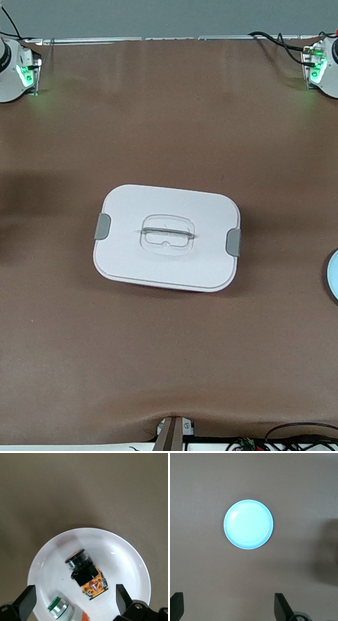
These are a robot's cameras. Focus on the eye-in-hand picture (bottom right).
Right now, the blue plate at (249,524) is 449 mm from the gripper tips.
